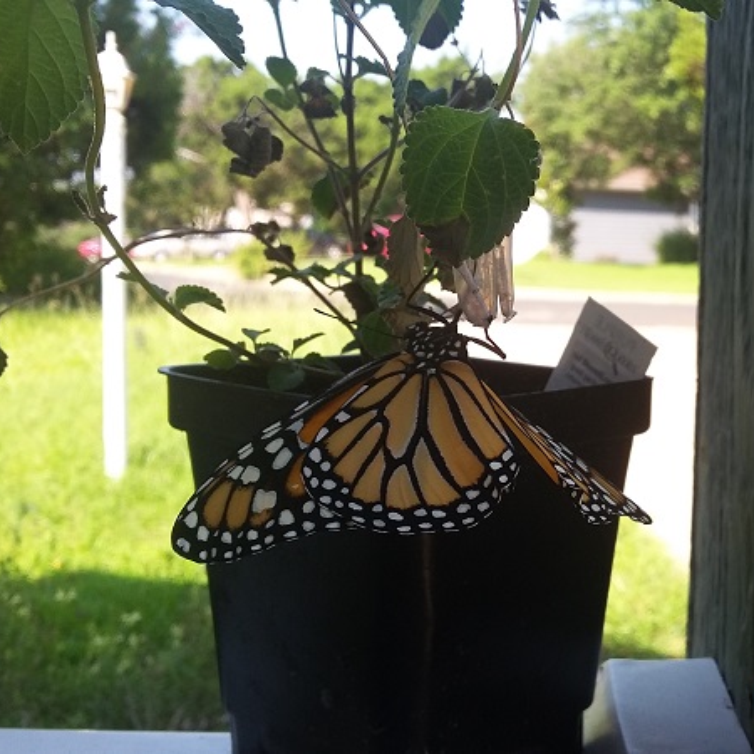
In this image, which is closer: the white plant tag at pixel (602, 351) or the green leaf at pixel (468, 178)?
The green leaf.
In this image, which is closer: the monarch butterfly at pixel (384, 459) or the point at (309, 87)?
The monarch butterfly at pixel (384, 459).
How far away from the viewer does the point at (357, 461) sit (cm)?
26.4 centimeters.
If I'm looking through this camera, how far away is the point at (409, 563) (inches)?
11.5 inches.
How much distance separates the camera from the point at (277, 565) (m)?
0.305 meters.
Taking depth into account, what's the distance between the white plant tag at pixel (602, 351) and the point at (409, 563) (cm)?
6.5 centimeters.
